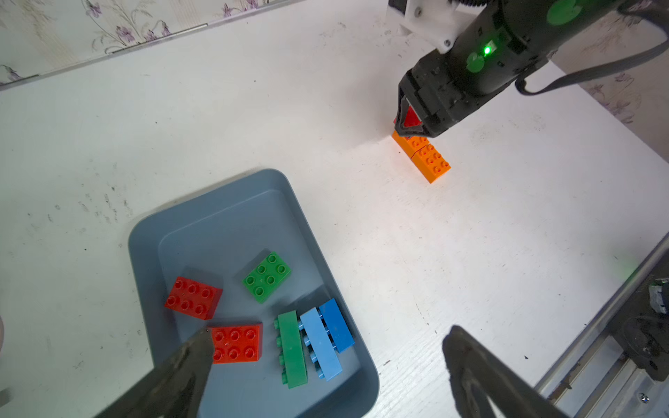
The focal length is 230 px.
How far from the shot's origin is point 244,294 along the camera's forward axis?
281 millimetres

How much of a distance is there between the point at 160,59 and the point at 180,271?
0.348 m

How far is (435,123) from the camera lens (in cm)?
24.0

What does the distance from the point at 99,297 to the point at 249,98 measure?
1.045 ft

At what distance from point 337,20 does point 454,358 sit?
567 millimetres

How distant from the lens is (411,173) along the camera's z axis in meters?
0.364

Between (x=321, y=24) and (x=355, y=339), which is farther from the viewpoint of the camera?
(x=321, y=24)

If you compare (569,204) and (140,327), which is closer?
(140,327)

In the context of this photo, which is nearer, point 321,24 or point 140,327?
point 140,327

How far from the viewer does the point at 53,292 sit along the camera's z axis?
26.6 cm

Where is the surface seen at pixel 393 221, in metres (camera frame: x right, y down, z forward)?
(0.089, 0.021, 0.334)

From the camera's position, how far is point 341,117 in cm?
39.0

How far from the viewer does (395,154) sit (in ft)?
1.228

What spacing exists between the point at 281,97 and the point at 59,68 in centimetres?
37.2

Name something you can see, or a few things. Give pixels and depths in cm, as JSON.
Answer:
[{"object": "orange bricks", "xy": [424, 155], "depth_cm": 35.4}, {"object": "loose bricks", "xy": [266, 277], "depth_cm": 26.8}, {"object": "tray", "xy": [145, 232], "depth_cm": 27.2}]

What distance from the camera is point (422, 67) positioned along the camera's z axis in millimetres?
221

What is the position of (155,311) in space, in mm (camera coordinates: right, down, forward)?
(-184, 104, 246)

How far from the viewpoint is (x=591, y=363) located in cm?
29.3
